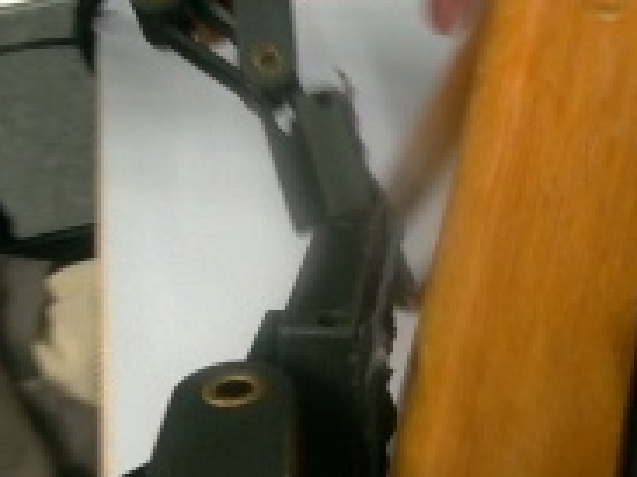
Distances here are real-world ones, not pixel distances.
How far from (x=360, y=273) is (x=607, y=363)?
3.0 centimetres

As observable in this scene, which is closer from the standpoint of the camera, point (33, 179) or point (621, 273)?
point (621, 273)

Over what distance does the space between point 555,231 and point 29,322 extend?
0.321 metres

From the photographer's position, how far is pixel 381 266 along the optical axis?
0.098 metres

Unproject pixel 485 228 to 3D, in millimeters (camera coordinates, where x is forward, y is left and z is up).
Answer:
(82, -19, 1)

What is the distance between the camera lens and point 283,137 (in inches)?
5.44

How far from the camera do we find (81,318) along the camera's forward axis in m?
0.355

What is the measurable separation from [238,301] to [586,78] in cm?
20.7

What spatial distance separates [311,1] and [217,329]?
15.9 centimetres

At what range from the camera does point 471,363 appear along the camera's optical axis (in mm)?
78

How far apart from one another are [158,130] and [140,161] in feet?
0.052

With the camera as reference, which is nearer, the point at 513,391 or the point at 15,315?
the point at 513,391

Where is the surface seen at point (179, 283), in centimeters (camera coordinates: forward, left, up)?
(28.7, 5.0, -1.7)

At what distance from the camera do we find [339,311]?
8.0cm

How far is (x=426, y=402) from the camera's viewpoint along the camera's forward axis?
3.10 inches

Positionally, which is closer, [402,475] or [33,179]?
[402,475]

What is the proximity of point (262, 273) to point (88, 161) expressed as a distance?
88.5cm

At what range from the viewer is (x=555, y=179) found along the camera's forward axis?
8.2 cm

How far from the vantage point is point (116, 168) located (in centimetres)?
31.8

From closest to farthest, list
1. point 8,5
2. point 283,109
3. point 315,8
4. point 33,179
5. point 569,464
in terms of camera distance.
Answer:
1. point 569,464
2. point 283,109
3. point 315,8
4. point 33,179
5. point 8,5

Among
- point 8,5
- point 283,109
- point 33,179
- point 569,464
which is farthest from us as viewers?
point 8,5

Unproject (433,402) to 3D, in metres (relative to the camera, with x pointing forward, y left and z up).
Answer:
(0.078, -0.012, -0.017)

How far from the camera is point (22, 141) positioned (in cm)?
115.0
